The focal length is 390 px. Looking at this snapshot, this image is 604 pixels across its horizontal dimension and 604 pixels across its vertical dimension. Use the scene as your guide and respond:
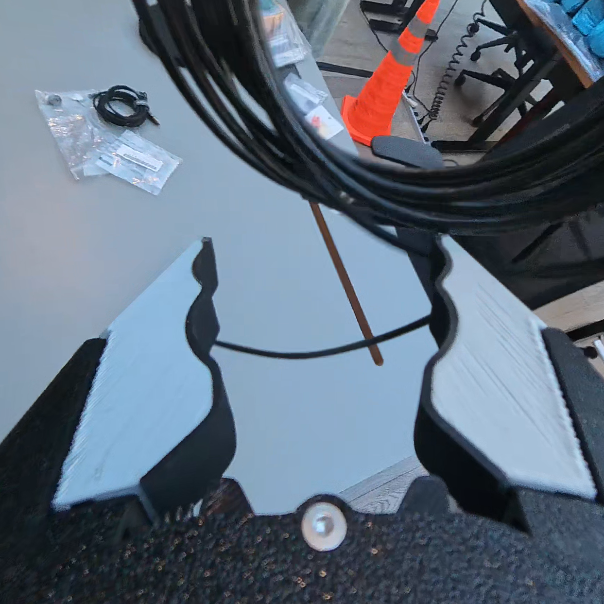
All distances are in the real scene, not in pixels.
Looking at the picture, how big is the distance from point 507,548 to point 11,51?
99.7cm

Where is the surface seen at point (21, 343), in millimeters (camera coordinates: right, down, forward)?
(-368, 52, 555)

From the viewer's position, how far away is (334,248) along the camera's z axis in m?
0.770

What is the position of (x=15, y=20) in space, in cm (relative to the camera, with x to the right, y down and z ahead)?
(-53.8, -54.0, 75.1)

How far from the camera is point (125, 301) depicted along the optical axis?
2.015 feet

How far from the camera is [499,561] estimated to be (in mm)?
49

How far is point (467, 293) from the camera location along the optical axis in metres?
0.100

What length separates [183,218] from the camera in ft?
2.286

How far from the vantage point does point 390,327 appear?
0.739m

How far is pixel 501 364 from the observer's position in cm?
8.0

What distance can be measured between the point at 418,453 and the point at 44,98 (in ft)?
2.878

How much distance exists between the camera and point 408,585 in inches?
1.89

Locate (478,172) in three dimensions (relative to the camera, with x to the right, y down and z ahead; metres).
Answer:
(0.060, -0.044, 0.125)

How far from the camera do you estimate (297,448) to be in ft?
1.989
